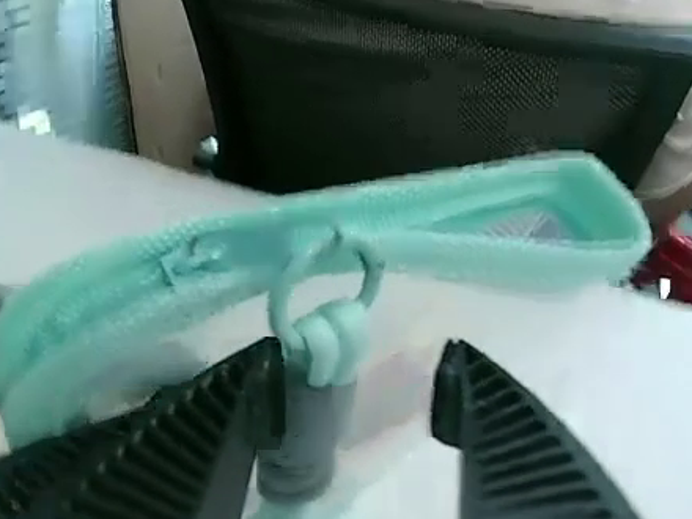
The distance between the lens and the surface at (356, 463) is 340 millimeters.
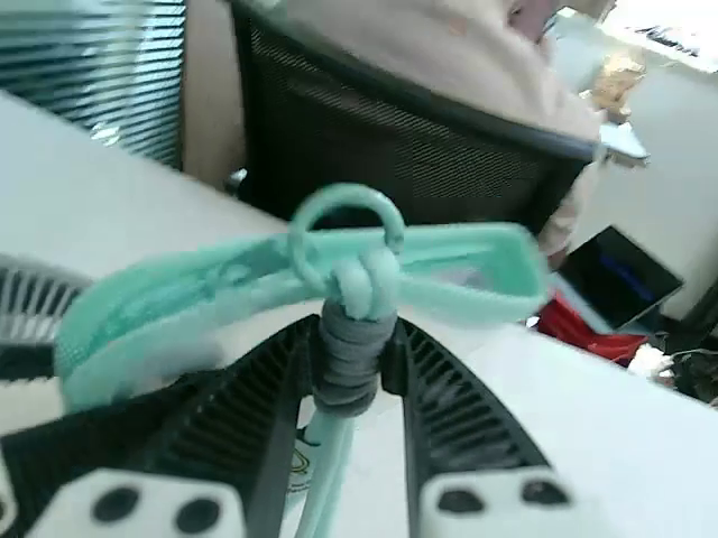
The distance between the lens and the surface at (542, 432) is 430 millimeters.
